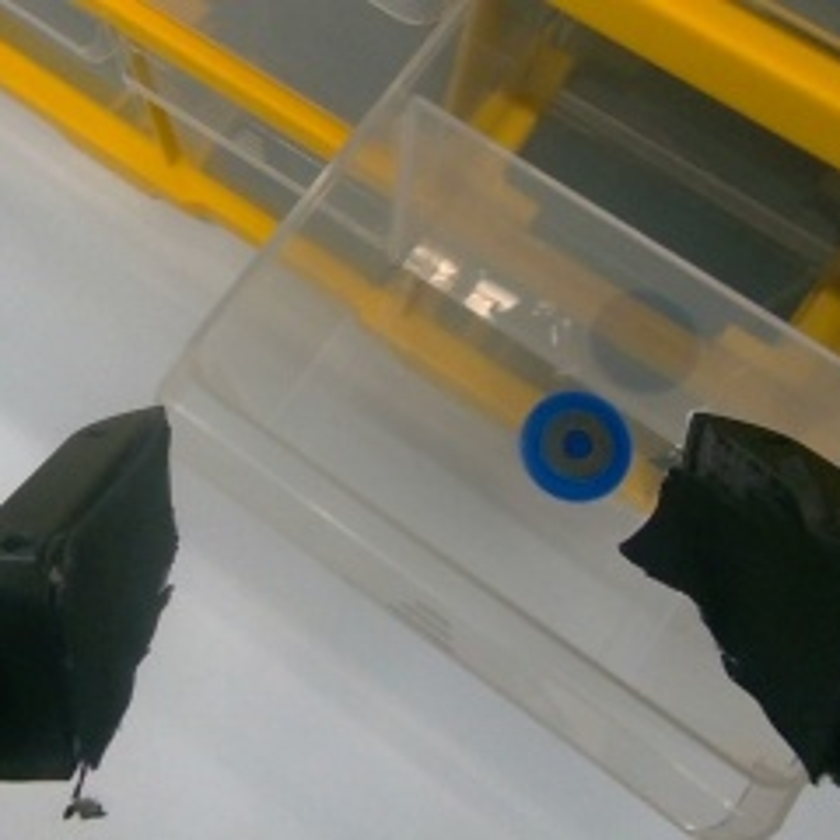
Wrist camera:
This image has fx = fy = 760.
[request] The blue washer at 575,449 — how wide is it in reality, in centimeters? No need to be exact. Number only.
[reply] 3
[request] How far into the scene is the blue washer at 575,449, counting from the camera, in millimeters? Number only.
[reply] 197
